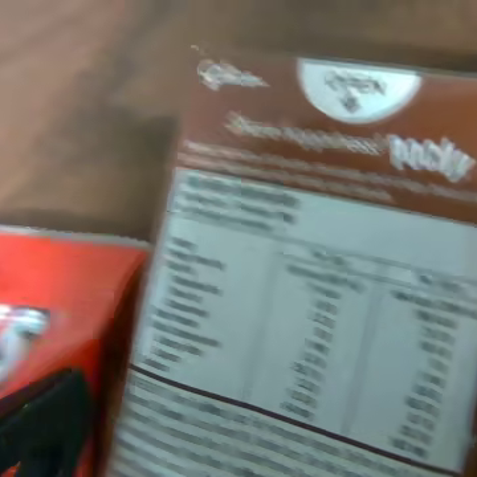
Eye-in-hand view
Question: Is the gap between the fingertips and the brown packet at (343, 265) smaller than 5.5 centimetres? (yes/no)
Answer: Yes

